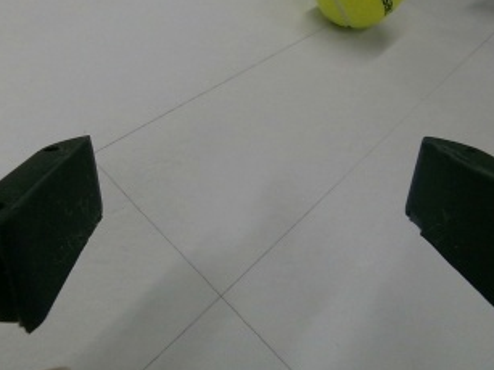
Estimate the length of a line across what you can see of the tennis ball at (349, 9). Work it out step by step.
Real span ≈ 4.8 cm
Opposite edges: (321, 9), (391, 9)
Span in pixels = 391 - 321 = 70 px
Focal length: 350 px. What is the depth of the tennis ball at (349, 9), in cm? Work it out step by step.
Depth = focal length × real span / span in pixels = 350 × 4.8 / 70 = 24.0 cm
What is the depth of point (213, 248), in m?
0.142
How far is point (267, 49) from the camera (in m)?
0.236
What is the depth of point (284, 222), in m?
0.154
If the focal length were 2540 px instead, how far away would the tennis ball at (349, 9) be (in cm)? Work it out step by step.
Depth = focal length × real span / span in pixels = 2540 × 4.8 / 70 = 174.2 cm
